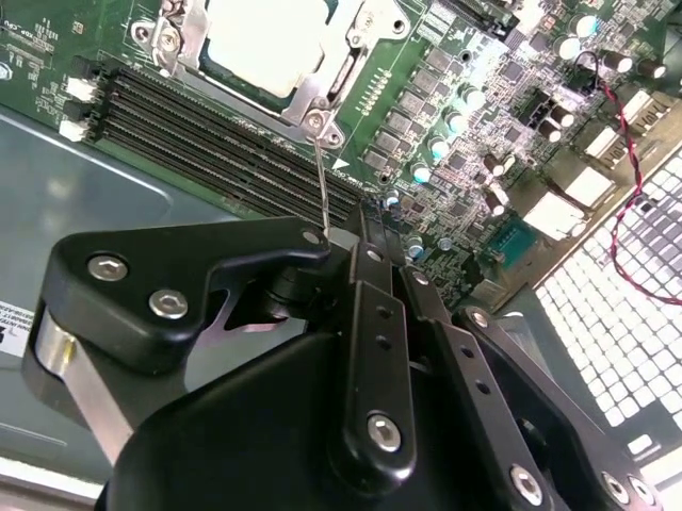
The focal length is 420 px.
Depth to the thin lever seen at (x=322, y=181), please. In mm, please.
roughly 209 mm
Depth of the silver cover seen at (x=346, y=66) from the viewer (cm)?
roughly 18.1 cm
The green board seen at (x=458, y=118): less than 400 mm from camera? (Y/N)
Y
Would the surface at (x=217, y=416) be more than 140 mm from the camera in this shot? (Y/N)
N
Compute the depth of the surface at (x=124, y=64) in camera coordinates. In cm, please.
roughly 18.5 cm
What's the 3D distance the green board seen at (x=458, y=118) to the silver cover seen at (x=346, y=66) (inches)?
roughly 2.1 in
